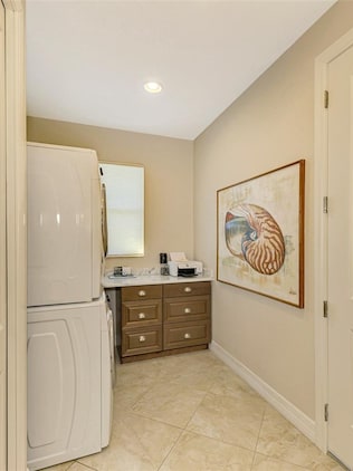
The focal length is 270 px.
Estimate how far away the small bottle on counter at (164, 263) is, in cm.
341.4
